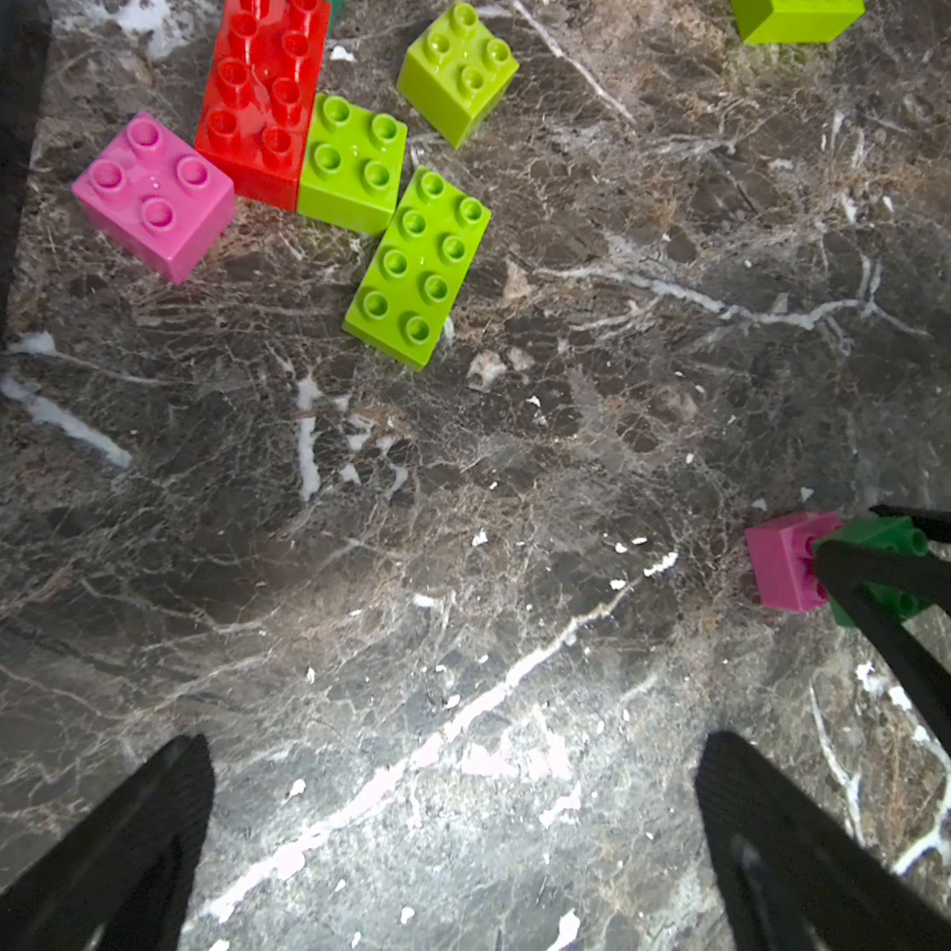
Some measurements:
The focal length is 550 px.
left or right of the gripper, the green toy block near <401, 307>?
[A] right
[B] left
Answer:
[B] left
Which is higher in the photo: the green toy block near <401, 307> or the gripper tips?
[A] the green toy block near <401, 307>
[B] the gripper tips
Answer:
[A] the green toy block near <401, 307>
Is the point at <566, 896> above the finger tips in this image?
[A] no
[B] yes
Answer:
[A] no
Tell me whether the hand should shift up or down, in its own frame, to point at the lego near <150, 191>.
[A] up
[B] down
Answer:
[A] up
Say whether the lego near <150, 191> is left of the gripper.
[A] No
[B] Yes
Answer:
[B] Yes
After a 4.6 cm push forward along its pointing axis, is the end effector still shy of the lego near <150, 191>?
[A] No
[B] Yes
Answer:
[B] Yes
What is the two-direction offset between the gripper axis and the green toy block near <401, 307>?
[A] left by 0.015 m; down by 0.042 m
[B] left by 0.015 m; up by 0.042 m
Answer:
[B] left by 0.015 m; up by 0.042 m
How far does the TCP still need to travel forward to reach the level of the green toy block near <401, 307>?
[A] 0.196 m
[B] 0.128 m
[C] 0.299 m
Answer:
[B] 0.128 m
